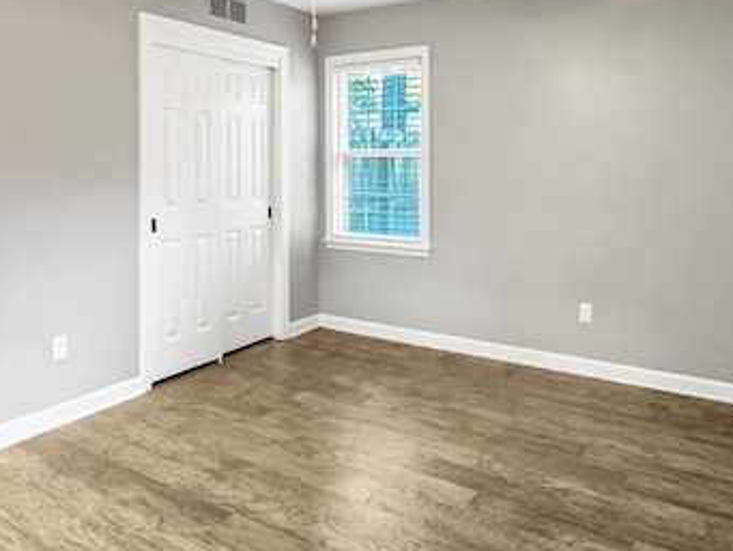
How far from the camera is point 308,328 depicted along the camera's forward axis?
5066 mm

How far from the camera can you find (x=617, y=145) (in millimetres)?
3772

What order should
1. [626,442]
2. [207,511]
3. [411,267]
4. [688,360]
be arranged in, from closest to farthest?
[207,511]
[626,442]
[688,360]
[411,267]

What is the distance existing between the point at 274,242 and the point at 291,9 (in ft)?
5.61

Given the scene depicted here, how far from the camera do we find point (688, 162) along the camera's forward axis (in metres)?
3.57

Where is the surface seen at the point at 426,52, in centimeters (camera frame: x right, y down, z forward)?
(42, -157, 437)

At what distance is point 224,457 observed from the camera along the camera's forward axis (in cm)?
294

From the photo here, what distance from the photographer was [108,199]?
3.41m

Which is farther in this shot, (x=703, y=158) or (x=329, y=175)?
(x=329, y=175)

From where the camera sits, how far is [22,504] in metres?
2.54

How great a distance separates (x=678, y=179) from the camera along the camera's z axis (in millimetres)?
3611

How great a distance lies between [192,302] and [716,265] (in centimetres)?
315

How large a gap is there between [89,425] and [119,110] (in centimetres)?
166

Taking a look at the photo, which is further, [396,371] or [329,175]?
[329,175]

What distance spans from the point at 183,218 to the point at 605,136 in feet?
8.67

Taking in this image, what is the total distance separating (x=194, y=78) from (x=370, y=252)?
1.81m

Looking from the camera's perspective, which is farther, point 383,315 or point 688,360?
point 383,315

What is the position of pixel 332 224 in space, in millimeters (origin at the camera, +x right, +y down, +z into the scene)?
(-275, -413, 5062)

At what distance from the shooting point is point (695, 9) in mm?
3444

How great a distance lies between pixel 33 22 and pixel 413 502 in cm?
277

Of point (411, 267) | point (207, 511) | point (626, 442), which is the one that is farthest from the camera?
point (411, 267)

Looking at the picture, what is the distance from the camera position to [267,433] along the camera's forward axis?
3200mm

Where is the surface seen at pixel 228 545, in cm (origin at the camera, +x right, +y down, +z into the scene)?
(-48, 94, 226)
